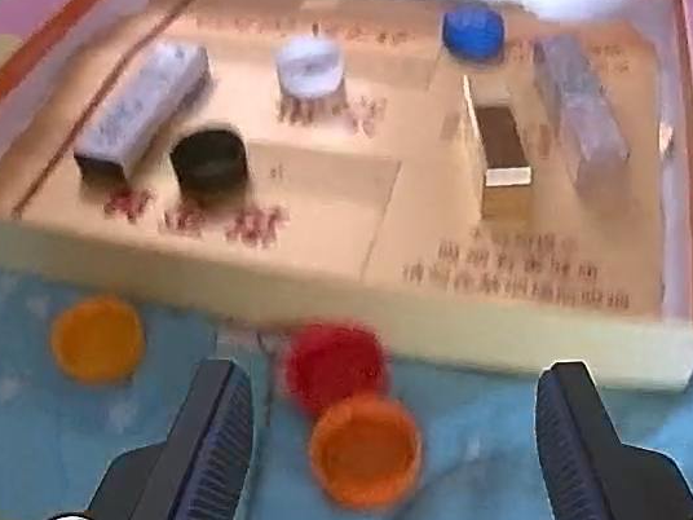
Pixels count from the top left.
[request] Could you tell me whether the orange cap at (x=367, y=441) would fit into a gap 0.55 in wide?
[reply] No
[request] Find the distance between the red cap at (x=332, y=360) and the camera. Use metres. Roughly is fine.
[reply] 0.23
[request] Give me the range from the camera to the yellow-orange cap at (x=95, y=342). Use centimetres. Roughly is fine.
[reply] 24
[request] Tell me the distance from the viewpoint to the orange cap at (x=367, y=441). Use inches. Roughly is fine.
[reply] 8
